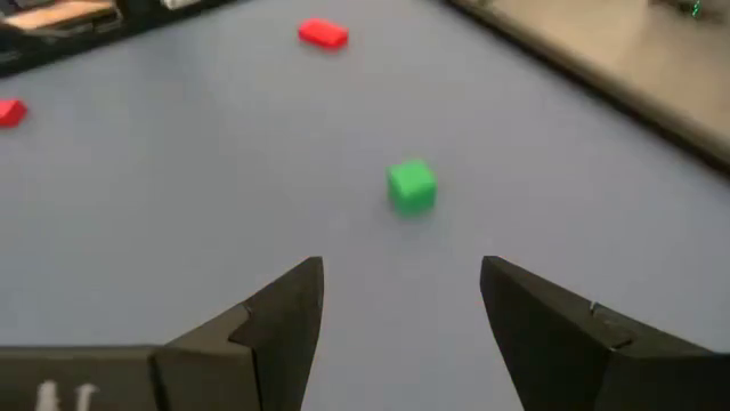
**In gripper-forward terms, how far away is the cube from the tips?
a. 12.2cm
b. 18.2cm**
b. 18.2cm

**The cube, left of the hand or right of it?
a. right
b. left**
a. right

